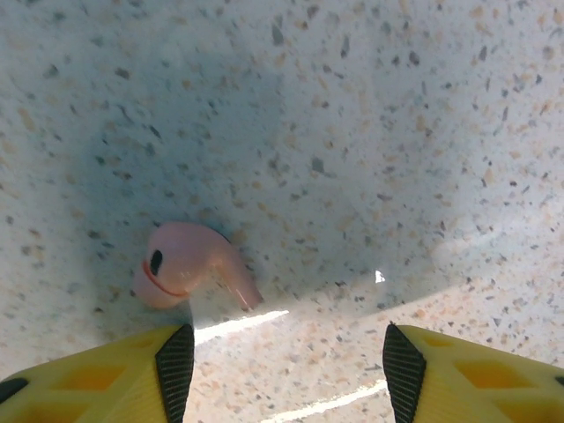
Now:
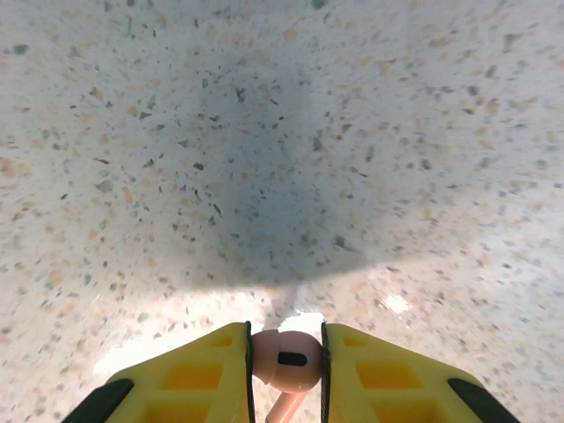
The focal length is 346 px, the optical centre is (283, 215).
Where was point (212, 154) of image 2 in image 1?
[139, 55]
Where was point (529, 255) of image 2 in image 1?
[537, 168]
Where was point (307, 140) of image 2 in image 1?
[265, 30]
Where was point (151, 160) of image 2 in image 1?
[53, 67]
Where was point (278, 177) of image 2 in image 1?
[232, 83]
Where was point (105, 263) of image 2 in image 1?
[10, 219]
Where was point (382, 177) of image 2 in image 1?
[363, 77]
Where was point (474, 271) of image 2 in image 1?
[478, 193]
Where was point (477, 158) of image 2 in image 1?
[474, 47]
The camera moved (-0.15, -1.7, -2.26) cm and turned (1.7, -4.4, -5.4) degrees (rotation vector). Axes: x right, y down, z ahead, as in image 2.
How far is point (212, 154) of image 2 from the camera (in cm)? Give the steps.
In image 1: (139, 55)
Lens distortion: small
With the camera's turn undone = (139, 55) rotated by (-1.7, 4.4, 5.4) degrees = (185, 60)
Parallax in y = 60 - 154 = -94 px
Pixels from centre = 60 - 215 = -155 px
Depth = (focal length × move down - pixels from centre × move ahead) / parallax = (346 × (-1.7) - (-155) × (-2.26)) / (-94) = (-588.2 - 350.3) / (-94) = -938.5 / (-94) = 10.0 cm
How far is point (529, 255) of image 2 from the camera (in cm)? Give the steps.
In image 1: (537, 168)
Lens distortion: small
With the camera's turn undone = (537, 168) rotated by (-1.7, 4.4, 5.4) degrees = (583, 203)
Parallax in x = 583 - 529 = 54 px
Pixels from centre = 583 - 283 = 300 px
Depth = (focal length × move right - pixels from centre × move ahead) / parallax = (346 × (-0.15) - 300 × (-2.26)) / 54 = (-51.9 - (-678)) / 54 = 626.1 / 54 = 11.6 cm
